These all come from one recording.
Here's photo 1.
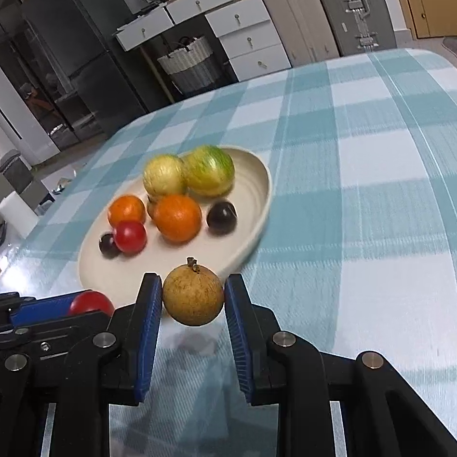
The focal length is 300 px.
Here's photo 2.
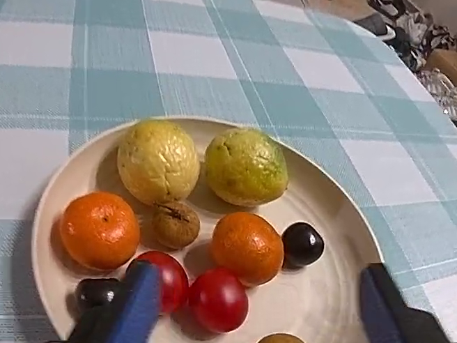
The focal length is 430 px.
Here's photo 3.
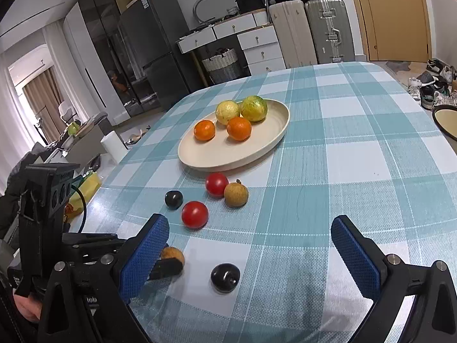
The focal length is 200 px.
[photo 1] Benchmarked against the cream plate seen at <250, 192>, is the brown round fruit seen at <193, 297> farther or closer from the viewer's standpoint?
closer
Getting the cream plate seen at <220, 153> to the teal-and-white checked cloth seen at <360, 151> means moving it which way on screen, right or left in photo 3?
right
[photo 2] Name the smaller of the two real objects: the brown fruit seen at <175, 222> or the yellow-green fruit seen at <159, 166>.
brown fruit
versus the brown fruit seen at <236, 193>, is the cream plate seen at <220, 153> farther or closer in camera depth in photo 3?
farther
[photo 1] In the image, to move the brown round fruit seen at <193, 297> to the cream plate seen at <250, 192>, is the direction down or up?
up
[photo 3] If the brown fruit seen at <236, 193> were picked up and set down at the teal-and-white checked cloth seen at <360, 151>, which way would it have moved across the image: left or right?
right
